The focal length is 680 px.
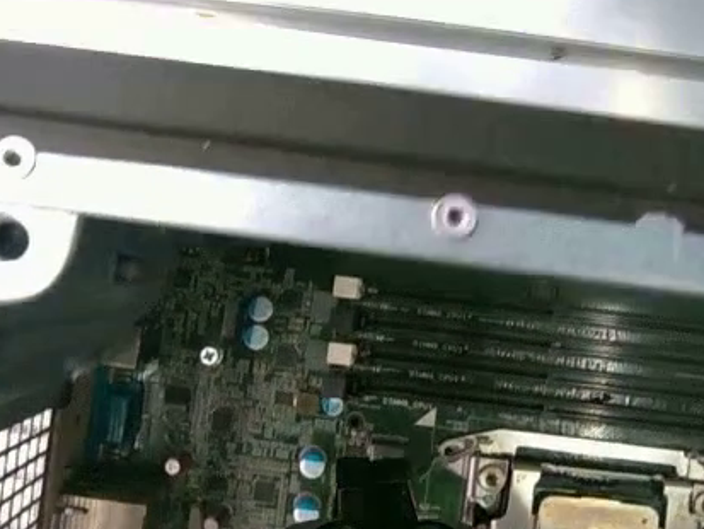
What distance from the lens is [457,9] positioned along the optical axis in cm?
25.2

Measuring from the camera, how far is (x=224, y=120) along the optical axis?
75mm

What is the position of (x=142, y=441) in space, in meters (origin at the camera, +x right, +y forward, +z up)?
(-0.068, 0.220, -0.057)

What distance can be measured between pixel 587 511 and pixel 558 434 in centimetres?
2.4

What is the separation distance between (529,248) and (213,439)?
0.17 metres

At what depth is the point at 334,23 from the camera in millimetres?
251

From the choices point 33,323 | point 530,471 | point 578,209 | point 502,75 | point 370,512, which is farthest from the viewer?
point 502,75

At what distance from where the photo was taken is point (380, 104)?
7.5 cm

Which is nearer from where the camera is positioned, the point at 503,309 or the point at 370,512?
the point at 370,512

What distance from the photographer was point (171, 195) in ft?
0.24

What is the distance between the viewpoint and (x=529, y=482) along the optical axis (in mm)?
218

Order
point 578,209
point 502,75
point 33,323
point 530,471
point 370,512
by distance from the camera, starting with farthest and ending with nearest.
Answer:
point 502,75 → point 530,471 → point 370,512 → point 33,323 → point 578,209

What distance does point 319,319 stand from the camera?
223mm

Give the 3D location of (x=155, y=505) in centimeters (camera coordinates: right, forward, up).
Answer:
(-5.9, 20.5, -7.2)

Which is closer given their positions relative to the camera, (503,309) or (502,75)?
(503,309)

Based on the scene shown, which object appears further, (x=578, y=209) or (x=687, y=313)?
(x=687, y=313)

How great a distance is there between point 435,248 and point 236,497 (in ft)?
0.56

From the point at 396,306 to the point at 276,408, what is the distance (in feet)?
0.17

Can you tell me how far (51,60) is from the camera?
75 mm

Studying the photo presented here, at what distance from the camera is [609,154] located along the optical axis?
7.5 cm

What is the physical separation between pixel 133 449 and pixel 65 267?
0.16 m

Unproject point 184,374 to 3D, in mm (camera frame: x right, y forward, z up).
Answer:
(-55, 222, -36)

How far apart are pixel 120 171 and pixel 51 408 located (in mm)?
131
